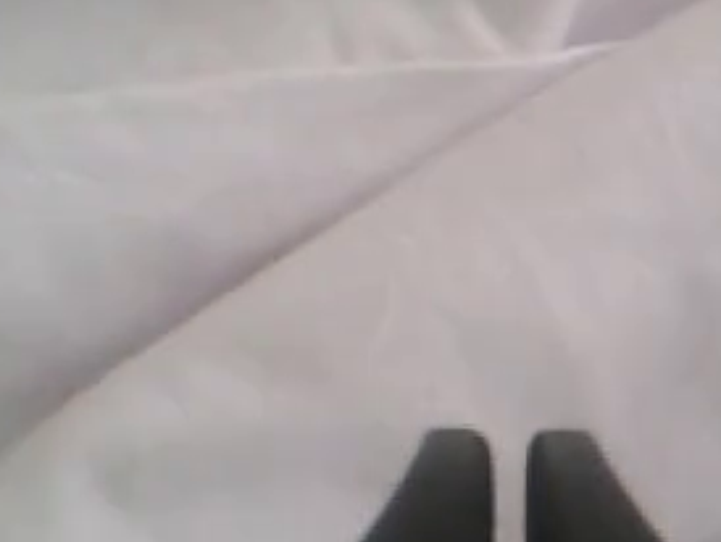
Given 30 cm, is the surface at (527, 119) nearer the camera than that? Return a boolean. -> True
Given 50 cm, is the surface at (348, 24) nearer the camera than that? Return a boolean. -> True
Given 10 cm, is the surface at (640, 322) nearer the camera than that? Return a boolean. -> False
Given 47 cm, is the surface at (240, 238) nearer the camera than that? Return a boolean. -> True
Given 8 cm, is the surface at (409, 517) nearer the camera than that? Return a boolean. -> False
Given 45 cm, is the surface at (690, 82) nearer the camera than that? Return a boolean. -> True
